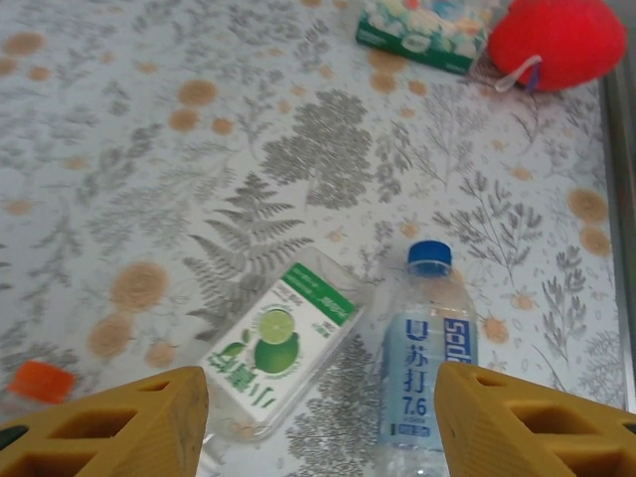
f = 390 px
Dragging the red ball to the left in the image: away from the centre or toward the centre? toward the centre
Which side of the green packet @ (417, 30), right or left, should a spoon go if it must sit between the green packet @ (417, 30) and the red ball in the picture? right
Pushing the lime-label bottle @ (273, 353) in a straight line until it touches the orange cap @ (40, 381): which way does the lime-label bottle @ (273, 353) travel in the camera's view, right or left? left
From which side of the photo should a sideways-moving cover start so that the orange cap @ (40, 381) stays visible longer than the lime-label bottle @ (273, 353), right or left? right
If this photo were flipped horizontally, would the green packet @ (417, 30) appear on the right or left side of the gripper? left
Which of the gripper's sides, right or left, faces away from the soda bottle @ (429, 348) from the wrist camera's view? left
